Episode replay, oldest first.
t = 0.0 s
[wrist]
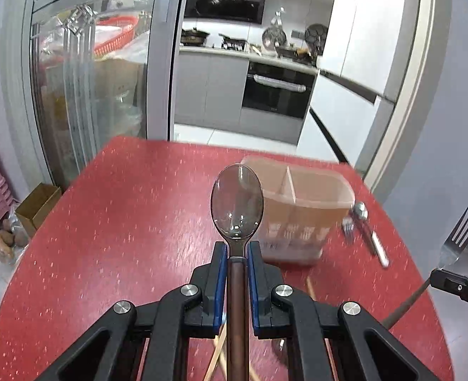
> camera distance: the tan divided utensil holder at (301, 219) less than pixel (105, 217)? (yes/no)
Yes.
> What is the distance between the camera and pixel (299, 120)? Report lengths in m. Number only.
1.887
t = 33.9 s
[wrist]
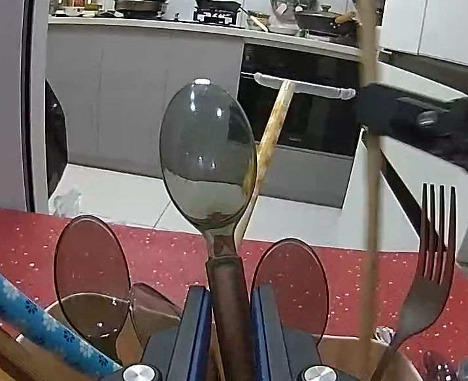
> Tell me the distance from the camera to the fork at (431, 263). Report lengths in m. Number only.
0.145
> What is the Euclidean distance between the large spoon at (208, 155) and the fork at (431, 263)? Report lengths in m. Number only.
0.096
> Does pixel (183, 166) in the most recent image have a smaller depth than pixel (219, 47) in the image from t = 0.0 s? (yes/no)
Yes.
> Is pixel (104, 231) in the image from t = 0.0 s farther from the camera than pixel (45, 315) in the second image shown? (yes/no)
Yes.
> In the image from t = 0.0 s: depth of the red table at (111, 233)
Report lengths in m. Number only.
0.317
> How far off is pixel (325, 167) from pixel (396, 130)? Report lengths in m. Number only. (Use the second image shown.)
1.776
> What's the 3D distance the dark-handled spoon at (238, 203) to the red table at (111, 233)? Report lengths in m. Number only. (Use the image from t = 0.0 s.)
0.283
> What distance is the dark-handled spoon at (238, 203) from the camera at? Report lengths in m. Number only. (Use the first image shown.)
0.131
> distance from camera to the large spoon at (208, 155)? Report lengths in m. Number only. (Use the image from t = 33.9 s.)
0.135
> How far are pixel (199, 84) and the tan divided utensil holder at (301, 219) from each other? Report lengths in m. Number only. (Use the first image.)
1.875
